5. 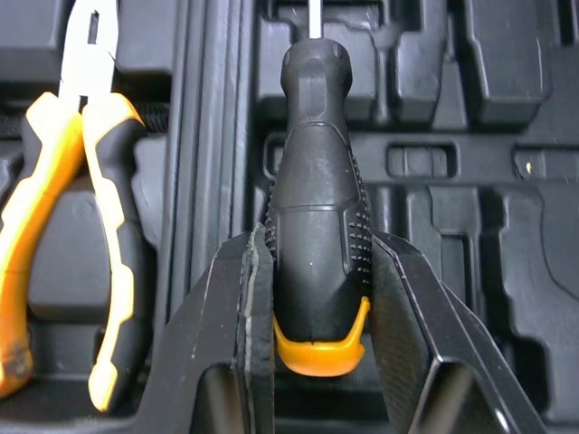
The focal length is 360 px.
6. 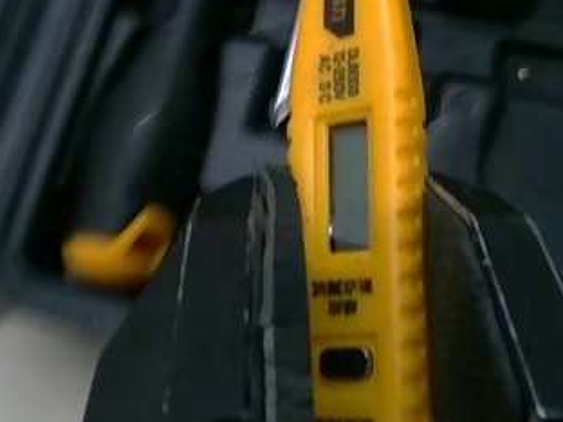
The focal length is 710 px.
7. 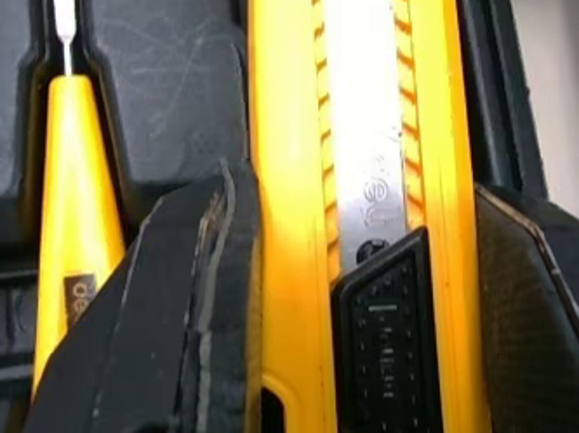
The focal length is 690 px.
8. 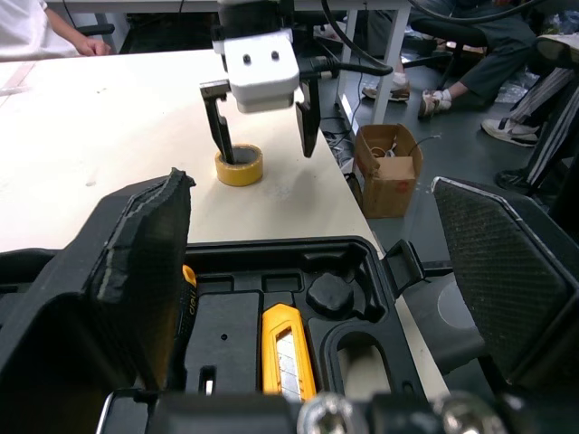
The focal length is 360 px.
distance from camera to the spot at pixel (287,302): 24 cm.
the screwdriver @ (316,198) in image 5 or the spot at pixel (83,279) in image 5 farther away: The spot at pixel (83,279) in image 5.
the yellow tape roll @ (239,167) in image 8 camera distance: 36 cm.
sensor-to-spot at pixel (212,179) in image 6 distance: 16 cm.
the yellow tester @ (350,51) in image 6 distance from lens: 10 cm.
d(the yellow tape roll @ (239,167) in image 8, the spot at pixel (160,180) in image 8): 28 cm.
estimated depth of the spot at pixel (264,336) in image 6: 6 cm.
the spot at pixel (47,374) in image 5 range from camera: 12 cm.
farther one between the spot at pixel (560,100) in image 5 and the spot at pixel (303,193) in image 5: The spot at pixel (560,100) in image 5.
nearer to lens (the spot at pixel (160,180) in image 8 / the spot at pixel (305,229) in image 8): The spot at pixel (160,180) in image 8.
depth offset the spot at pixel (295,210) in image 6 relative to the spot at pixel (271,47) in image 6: -8 cm.
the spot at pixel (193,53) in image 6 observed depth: 16 cm.
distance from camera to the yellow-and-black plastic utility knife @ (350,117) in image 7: 9 cm.
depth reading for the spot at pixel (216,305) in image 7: 7 cm.
